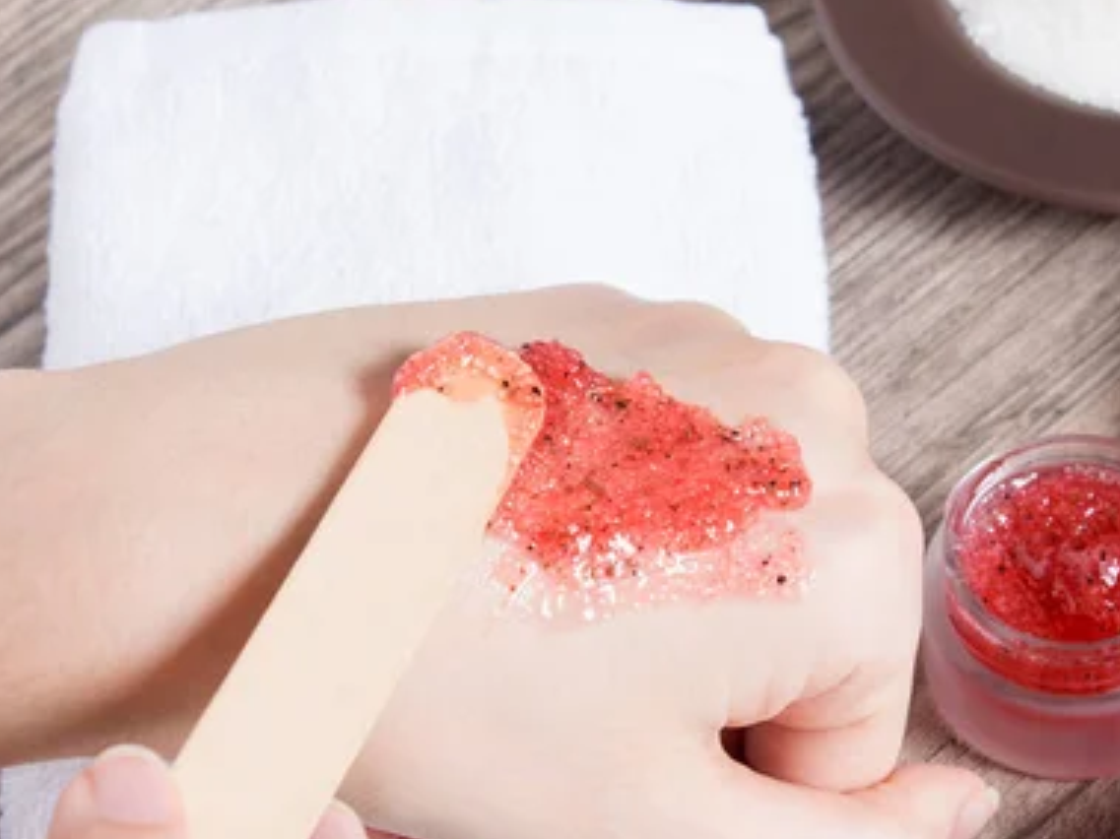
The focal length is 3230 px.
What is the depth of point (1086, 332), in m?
0.574
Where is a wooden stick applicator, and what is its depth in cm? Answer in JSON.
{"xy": [338, 642], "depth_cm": 43.4}
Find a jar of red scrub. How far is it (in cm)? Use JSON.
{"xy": [1074, 610], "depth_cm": 51.8}
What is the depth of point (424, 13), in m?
0.586
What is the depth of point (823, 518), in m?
0.476
